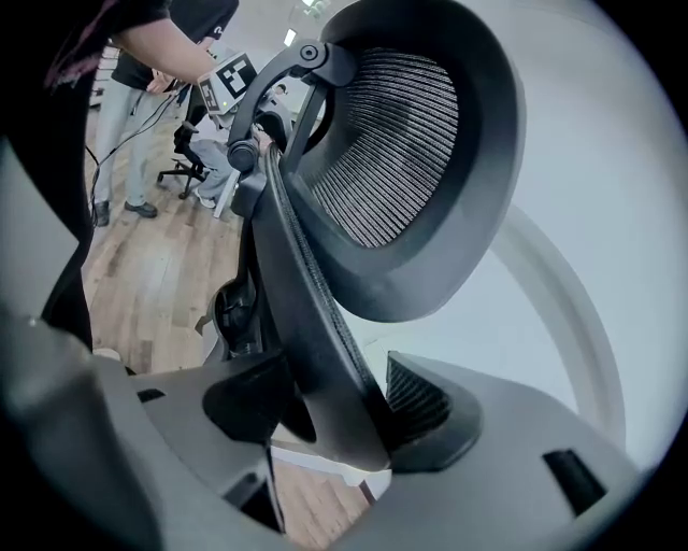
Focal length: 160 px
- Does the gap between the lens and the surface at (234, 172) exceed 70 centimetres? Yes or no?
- Yes.
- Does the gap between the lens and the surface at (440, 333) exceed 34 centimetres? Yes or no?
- Yes.
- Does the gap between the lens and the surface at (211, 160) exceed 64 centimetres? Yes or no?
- Yes.
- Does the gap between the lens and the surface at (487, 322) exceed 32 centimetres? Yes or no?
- Yes.
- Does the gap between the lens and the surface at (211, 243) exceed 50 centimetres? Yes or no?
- Yes.
